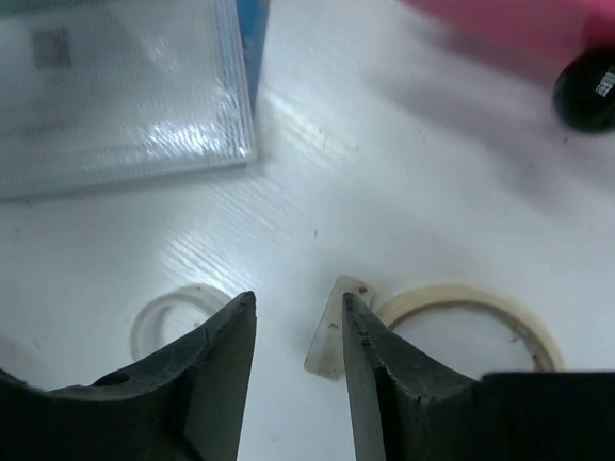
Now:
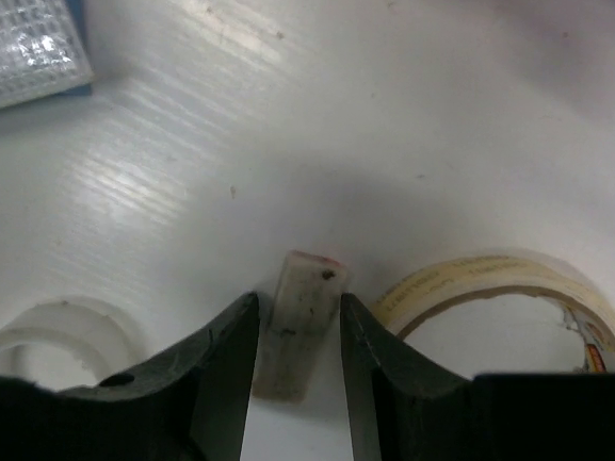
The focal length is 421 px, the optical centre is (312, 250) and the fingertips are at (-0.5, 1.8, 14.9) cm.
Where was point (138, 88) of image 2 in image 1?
[271, 167]
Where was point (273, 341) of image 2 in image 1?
[323, 331]
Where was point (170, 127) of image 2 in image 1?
[284, 190]
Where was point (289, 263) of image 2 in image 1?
[339, 281]
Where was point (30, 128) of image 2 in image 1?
[207, 182]
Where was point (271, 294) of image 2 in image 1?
[326, 300]
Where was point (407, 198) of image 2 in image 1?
[420, 248]
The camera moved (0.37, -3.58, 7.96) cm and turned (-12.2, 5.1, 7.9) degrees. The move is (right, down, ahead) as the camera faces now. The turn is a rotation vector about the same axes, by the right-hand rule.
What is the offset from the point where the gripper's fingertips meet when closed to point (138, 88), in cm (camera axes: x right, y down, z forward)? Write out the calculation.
Same point in image 1: (271, 167)
Lens distortion: small
With the camera's turn undone = (271, 167) rotated by (12.2, -5.1, -7.9) degrees = (210, 76)
Shift in x = 210 − 138 = 72 px
Pixels from centre = 210 − 312 = -102 px
Depth = (focal length × move right − pixels from centre × move ahead) / shift = (421 × 0.37 − (-102) × 7.96) / 72 = (155.77 − (-811.92)) / 72 = 967.69 / 72 = 13.4 cm
Right of the camera = (x − centre x) × depth / focal length = (138 − 312) × 13.4 / 421 = -5.5 cm
Down from the camera = (y − centre y) × depth / focal length = (88 − 250) × 13.4 / 421 = -5.2 cm
From the fingertips = (right, down, depth) − fingertips = (-5.5, -5.2, 13.4) − (-0.5, 1.8, 14.9) = (-5.0, -7.0, -1.5) cm
Would closing now pinch that exact spot? no
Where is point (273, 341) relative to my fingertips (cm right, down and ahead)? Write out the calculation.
Same point in image 1: (323, 331)
Lens distortion: small
With the camera's turn undone = (323, 331) rotated by (12.2, -5.1, -7.9) degrees = (290, 241)
Shift in y = 241 − 341 = -100 px
Pixels from centre = 241 − 250 = -9 px
Depth = (focal length × move down − pixels from centre × move ahead) / shift = (421 × (-3.58) − (-9) × 7.96) / (-100) = (-1507.18 − (-71.64)) / (-100) = -1435.54 / (-100) = 14.4 cm
Right of the camera = (x − centre x) × depth / focal length = (273 − 312) × 14.4 / 421 = -1.3 cm
Down from the camera = (y − centre y) × depth / focal length = (341 − 250) × 14.4 / 421 = 3.1 cm
From the fingertips = (right, down, depth) − fingertips = (-1.3, 3.1, 14.4) − (-0.5, 1.8, 14.9) = (-0.8, 1.3, -0.5) cm
Would closing now pinch that exact spot? yes
